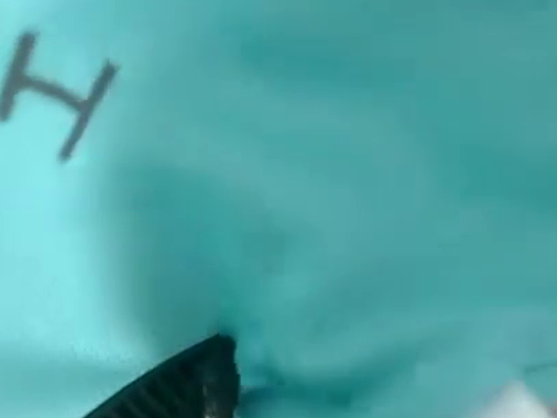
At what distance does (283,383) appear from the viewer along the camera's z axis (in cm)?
11.9

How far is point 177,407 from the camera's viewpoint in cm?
10.4

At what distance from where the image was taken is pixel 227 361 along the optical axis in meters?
0.118

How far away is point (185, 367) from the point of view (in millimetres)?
114
